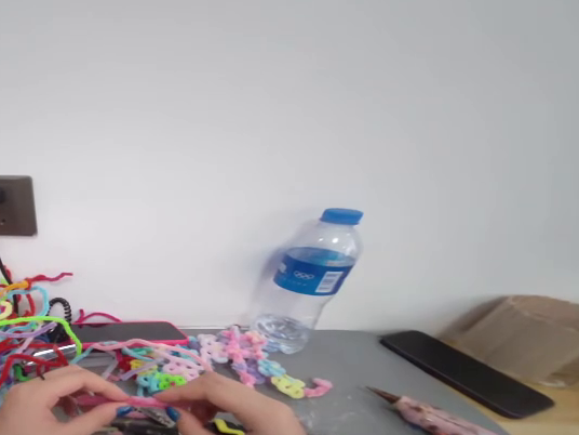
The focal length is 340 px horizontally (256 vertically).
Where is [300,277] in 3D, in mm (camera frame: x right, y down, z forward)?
(17, 81, 407)

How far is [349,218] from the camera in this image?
0.412 m

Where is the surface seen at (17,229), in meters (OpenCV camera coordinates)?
(-0.256, -0.002, 0.294)

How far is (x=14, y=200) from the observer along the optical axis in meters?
0.290

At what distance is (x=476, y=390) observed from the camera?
517mm

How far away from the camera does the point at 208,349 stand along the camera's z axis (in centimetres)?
38.1

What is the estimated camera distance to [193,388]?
216mm

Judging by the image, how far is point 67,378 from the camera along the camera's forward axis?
6.92 inches

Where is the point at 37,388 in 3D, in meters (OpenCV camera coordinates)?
(-0.139, 0.141, 0.157)

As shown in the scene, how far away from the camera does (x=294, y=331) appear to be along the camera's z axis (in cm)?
49.1

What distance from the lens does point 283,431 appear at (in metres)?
0.207

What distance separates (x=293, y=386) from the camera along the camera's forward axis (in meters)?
0.367
